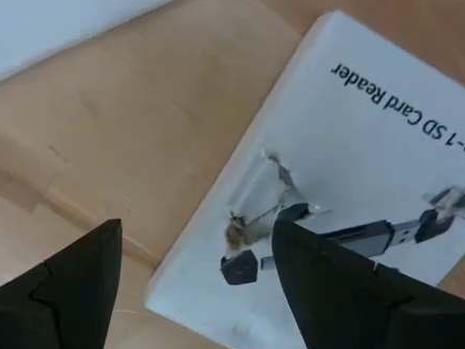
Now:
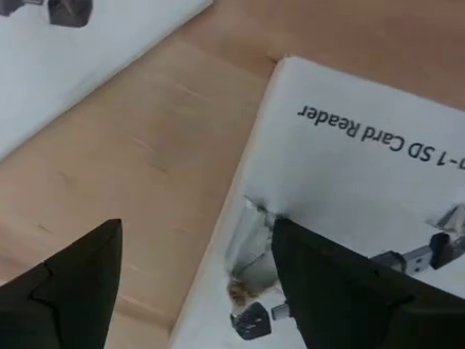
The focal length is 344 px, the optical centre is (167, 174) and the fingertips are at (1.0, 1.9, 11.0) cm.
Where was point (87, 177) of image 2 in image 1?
[108, 104]
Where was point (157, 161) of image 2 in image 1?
[182, 100]
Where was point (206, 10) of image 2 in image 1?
out of view
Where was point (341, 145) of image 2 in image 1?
[363, 110]
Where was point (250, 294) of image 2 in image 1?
[246, 241]
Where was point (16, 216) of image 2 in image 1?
[26, 132]
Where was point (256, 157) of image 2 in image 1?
[280, 108]
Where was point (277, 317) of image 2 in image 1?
[265, 267]
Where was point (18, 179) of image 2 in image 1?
[36, 93]
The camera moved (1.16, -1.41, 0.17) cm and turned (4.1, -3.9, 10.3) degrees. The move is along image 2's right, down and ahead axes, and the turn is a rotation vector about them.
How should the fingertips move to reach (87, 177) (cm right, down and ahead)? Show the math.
In image 1: (108, 104)
Lens distortion: small
Corrected for the turn = (108, 104) rotated by (-4.1, 3.9, -10.3) degrees = (123, 139)
Disparity in y = 139 − 177 = -38 px
Pixels from centre = 139 − 174 = -35 px
Depth = (focal length × move down − pixels from centre × move ahead) / disparity = (344 × (-1.41) − (-35) × 0.17) / (-38) = (-485.04 − (-5.95)) / (-38) = -479.09 / (-38) = 12.6 cm
Right of the camera = (x − centre x) × depth / focal length = (87 − 167) × 12.6 / 344 = -2.9 cm
Down from the camera = (y − centre y) × depth / focal length = (177 − 174) × 12.6 / 344 = 0.1 cm
Offset = (right, down, depth) − fingertips = (-2.9, 0.1, 12.6) − (1.0, 1.9, 11.0) = (-3.9, -1.8, 1.6) cm
Between the fingers? no
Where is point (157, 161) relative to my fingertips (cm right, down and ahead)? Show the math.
In image 1: (182, 100)
Lens distortion: small
Corrected for the turn = (182, 100) rotated by (-4.1, 3.9, -10.3) degrees = (194, 121)
Disparity in y = 121 − 161 = -40 px
Pixels from centre = 121 − 174 = -53 px
Depth = (focal length × move down − pixels from centre × move ahead) / disparity = (344 × (-1.41) − (-53) × 0.17) / (-40) = (-485.04 − (-9.01)) / (-40) = -476.03 / (-40) = 11.9 cm
Right of the camera = (x − centre x) × depth / focal length = (157 − 167) × 11.9 / 344 = -0.3 cm
Down from the camera = (y − centre y) × depth / focal length = (161 − 174) × 11.9 / 344 = -0.4 cm
Offset = (right, down, depth) − fingertips = (-0.3, -0.4, 11.9) − (1.0, 1.9, 11.0) = (-1.3, -2.3, 0.9) cm
Between the fingers? no
